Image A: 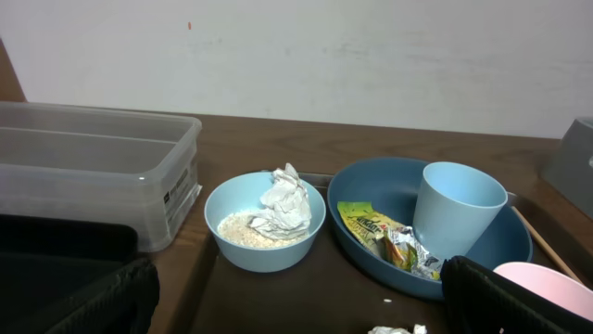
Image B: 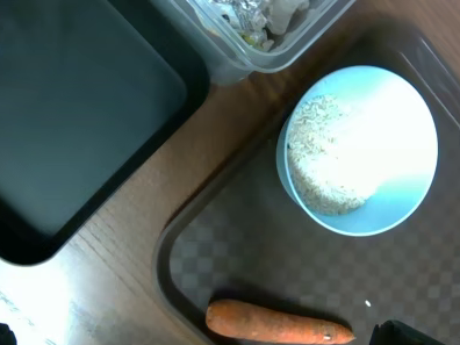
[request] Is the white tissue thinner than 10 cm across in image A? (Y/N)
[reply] Y
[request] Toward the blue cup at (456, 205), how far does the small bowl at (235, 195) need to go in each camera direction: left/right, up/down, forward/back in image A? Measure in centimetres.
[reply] 20.5 cm to the right / 0.1 cm down / 8.4 cm back
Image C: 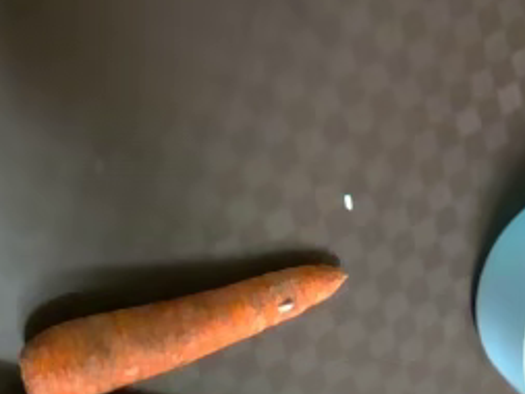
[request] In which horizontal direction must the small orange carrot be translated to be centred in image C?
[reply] right
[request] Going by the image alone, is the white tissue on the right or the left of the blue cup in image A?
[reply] left
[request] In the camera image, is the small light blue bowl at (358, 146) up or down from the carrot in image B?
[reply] up
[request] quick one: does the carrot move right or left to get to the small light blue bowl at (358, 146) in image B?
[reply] right
